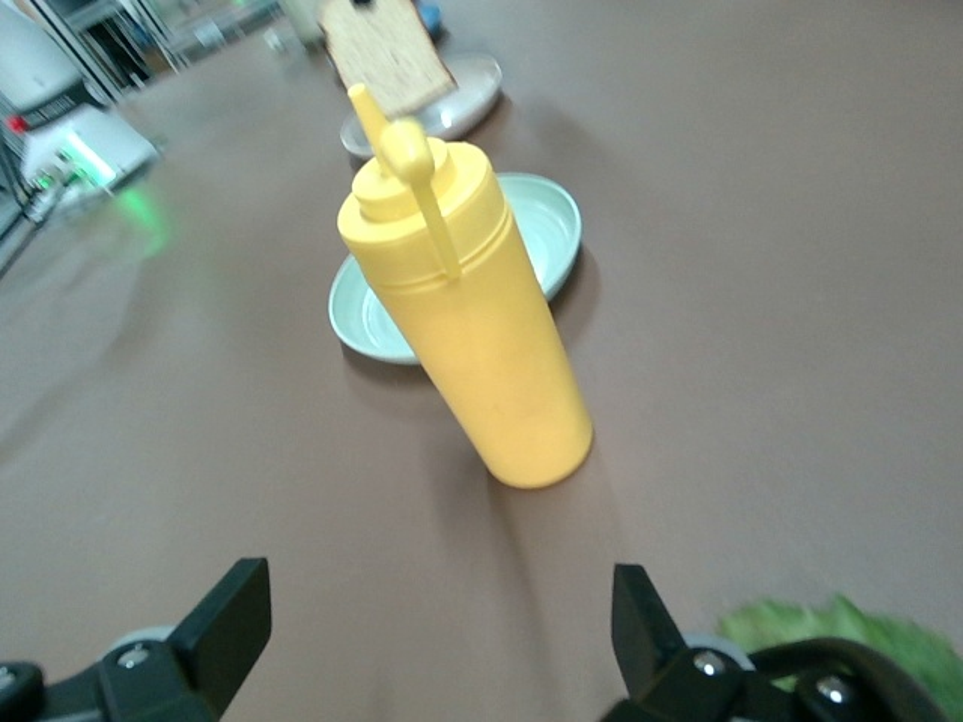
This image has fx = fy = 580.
Looking at the yellow mustard bottle seen at (509, 360) and the mint green plate seen at (543, 206), the camera sits closer to the yellow mustard bottle.
In reality, the yellow mustard bottle seen at (509, 360) is 5.6 cm wide.
